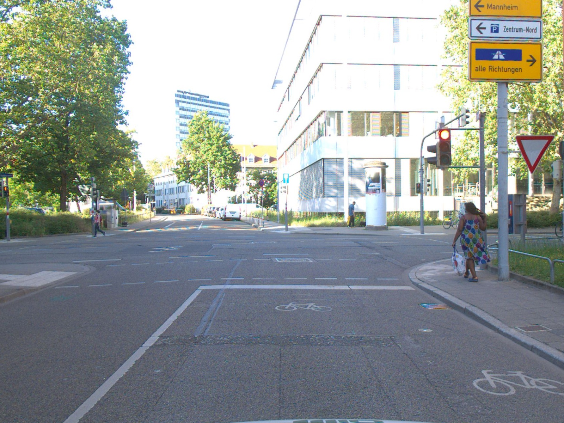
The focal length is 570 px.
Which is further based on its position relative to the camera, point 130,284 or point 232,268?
point 232,268

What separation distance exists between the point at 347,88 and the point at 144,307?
3615 centimetres

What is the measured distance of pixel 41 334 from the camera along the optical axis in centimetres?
768

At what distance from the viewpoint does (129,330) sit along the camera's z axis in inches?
298

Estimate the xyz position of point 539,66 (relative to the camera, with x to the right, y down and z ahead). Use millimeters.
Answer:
(5090, -2734, 10996)

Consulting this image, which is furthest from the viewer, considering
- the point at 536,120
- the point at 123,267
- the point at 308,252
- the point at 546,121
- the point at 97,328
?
the point at 536,120

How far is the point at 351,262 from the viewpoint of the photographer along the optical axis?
1586 cm

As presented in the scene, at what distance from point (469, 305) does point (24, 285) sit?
370 inches

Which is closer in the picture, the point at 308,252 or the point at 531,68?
the point at 531,68

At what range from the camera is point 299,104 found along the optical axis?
63653 millimetres

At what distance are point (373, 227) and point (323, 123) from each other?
45.4 feet

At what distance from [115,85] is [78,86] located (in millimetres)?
3865

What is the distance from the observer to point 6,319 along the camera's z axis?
901 centimetres

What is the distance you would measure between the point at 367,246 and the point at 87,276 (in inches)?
417

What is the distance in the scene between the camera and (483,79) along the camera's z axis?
1102 centimetres

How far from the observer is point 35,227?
114ft

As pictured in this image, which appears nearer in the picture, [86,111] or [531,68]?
[531,68]

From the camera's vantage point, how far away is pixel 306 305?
9.16 metres

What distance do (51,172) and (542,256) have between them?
127 ft

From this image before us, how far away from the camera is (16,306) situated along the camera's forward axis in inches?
401

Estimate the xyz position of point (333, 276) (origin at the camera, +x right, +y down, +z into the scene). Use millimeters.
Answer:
(1165, 1409, 12883)

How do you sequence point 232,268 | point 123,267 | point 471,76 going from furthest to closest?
point 123,267, point 232,268, point 471,76

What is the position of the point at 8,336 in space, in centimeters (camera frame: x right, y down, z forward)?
(-359, 157, 766)
